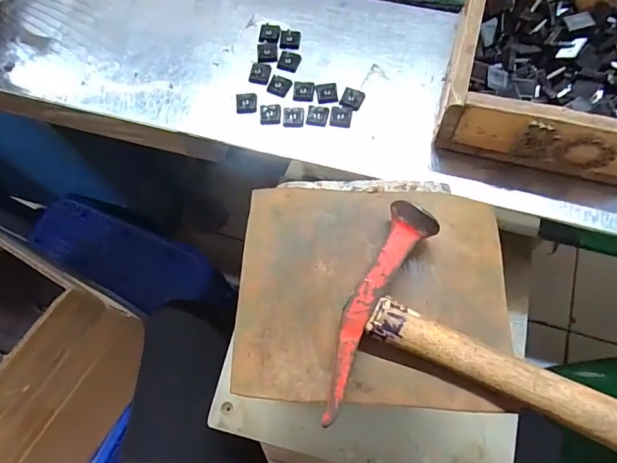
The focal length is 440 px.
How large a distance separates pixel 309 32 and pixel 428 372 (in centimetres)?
33.6

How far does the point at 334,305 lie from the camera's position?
30.4 centimetres

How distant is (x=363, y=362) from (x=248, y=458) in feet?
0.976

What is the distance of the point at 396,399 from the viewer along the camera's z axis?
28.1 cm

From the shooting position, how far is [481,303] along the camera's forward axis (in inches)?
11.82

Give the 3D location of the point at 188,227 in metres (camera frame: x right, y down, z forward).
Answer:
(-0.281, -0.010, 1.034)

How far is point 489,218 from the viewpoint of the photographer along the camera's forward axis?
327 mm

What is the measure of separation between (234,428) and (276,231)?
8.63 inches

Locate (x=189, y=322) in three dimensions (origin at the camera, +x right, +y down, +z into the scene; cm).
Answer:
(-14.6, 11.2, 54.4)

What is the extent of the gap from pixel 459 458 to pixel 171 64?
0.464m

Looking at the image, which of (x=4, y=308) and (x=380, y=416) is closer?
(x=380, y=416)

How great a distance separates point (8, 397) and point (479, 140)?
59.1 centimetres

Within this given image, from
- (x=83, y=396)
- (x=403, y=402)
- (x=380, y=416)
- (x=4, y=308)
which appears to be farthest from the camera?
(x=4, y=308)

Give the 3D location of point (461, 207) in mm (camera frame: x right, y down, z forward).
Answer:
(113, -17, 326)

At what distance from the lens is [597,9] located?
360 millimetres

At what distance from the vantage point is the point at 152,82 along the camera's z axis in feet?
1.412

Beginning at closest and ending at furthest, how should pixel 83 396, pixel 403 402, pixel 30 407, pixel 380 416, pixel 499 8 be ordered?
pixel 403 402 < pixel 499 8 < pixel 380 416 < pixel 30 407 < pixel 83 396

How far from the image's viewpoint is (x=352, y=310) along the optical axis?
0.276m

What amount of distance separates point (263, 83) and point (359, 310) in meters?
0.247

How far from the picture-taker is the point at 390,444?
0.411 meters

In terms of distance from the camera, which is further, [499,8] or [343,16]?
[343,16]

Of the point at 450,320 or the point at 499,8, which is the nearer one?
the point at 450,320

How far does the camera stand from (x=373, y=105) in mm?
404
